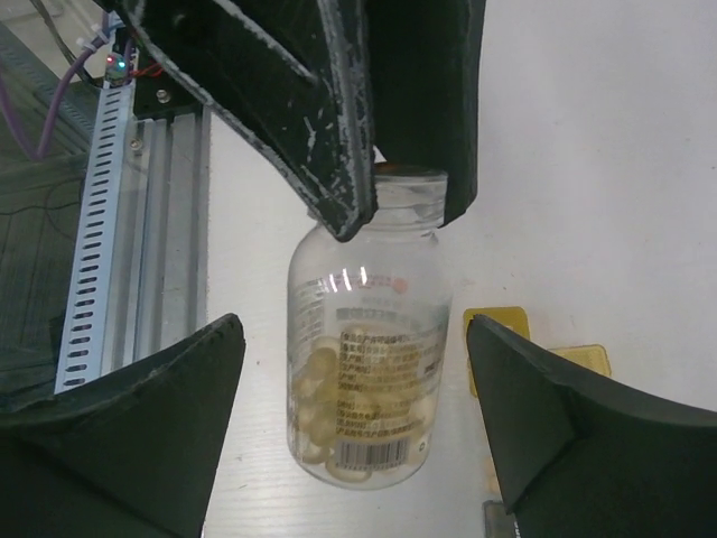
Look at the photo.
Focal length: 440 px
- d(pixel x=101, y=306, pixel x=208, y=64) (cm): 31
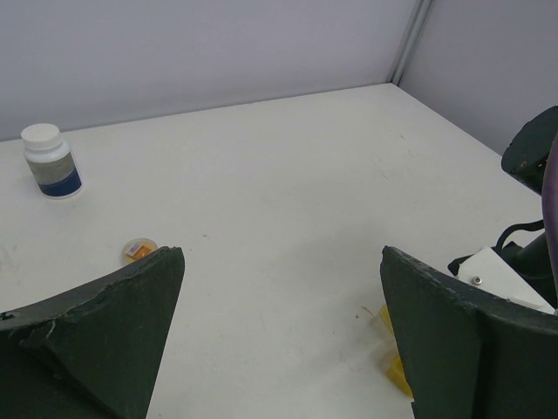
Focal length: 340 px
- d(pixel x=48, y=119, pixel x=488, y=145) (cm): 84
